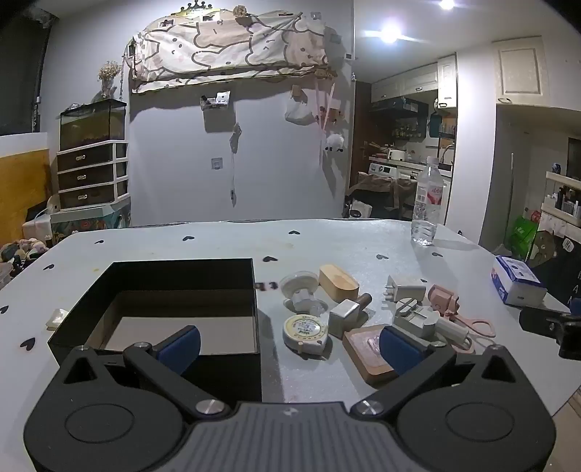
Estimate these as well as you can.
Seen from the camera, the spot at 380,201 lies at a depth of 1330 millimetres.
The z-distance from the camera to the wooden coaster @ 367,350 is 270 millimetres.
The distance from the wooden coaster @ 367,350 to the white plug adapter @ 407,289 is 153 millimetres.
For the wooden oval box @ 338,281 versus the round tape measure @ 306,329, the deeper object is the wooden oval box.
Between the white plug adapter @ 407,289 and the spot at 303,159, the more distant from the lens is the spot at 303,159.
